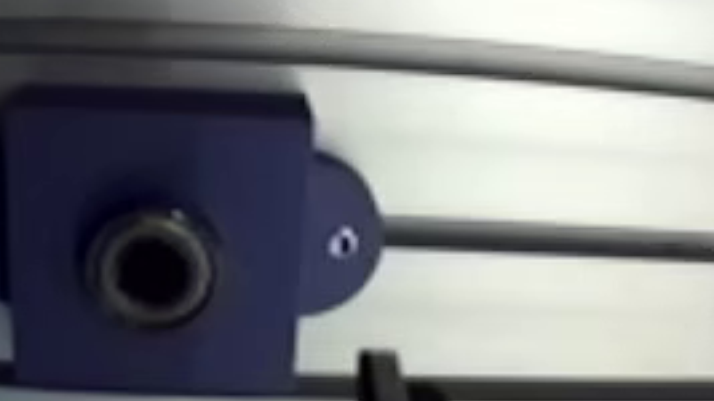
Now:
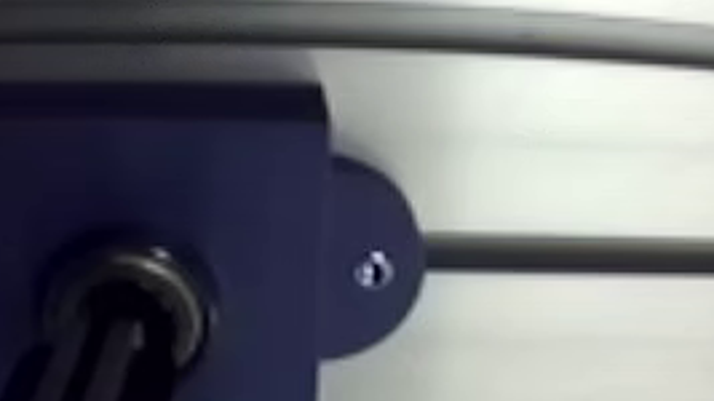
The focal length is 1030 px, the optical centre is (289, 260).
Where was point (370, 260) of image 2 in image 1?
[340, 234]
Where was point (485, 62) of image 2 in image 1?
[435, 80]
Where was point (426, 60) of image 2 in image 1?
[389, 77]
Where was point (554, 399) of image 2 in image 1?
[488, 358]
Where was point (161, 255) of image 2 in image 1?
[181, 218]
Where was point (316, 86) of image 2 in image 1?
[302, 95]
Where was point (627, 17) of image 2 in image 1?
[546, 46]
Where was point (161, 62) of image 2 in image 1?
[181, 73]
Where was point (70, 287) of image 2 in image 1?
[110, 242]
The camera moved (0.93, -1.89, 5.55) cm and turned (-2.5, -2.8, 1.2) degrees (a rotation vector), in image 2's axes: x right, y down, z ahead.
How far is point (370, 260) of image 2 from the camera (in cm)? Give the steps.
In image 1: (340, 234)
Lens distortion: small
Corrected for the turn = (340, 234) rotated by (2.5, 2.8, -1.2) degrees = (390, 187)
Disparity in y = 187 − 260 = -73 px
Pixels from centre = 187 − 260 = -73 px
Depth = (focal length × move down − pixels from centre × move ahead) ÷ disparity = (1030 × (-1.89) − (-73) × 5.55) ÷ (-73) = (-1946.7 − (-405.15)) ÷ (-73) = -1541.55 ÷ (-73) = 21.1 cm
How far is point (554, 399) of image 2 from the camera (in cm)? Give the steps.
In image 1: (488, 358)
Lens distortion: too large to triangulate
Depth ≈ 24.2 cm
